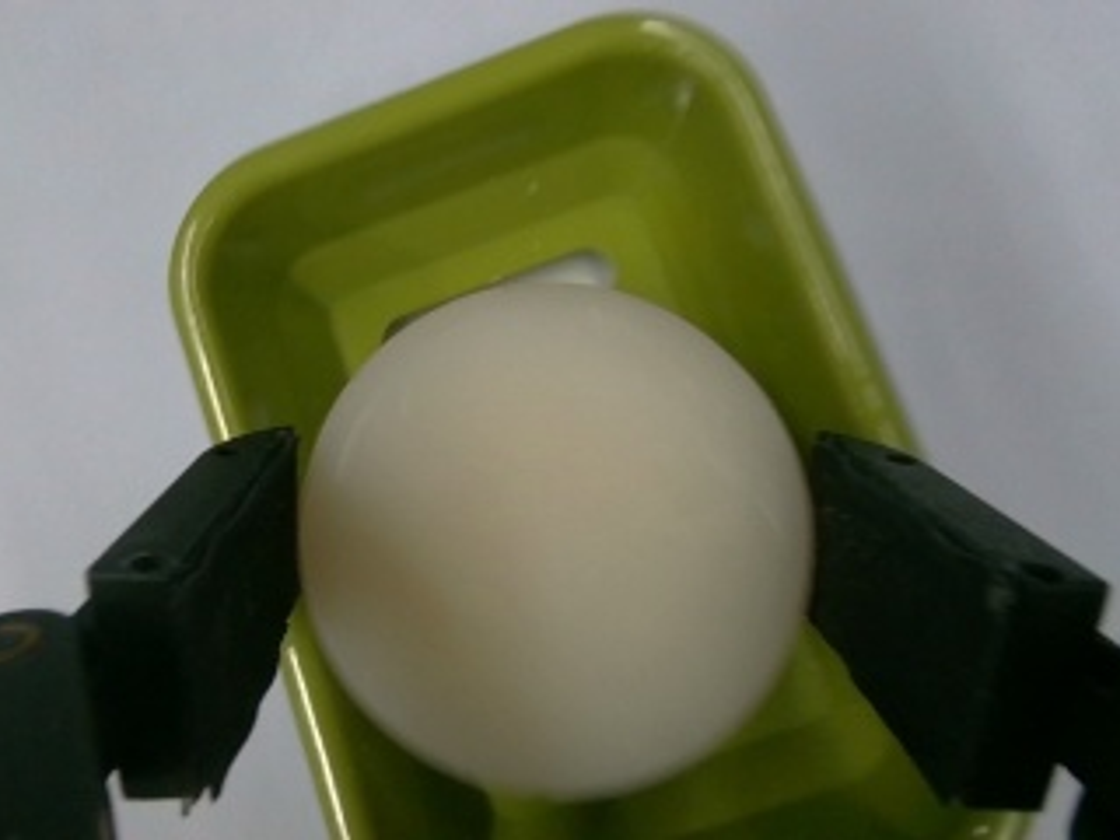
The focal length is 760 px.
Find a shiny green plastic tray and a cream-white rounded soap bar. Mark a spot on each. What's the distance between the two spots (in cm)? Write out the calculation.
Shiny green plastic tray: pixel (593, 148), depth ≈ 12.6 cm
Cream-white rounded soap bar: pixel (554, 509), depth ≈ 7.2 cm
Gap in the image plane ≈ 5.5 cm
Depth gap = 12.6 − 7.2 = 5.4 cm
Total distance = √(gap in the image plane² + depth gap²) = √(5.5² + 5.4²) = 7.7 cm
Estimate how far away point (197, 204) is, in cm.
11.2
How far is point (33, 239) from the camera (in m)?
0.157
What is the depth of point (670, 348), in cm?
7.4
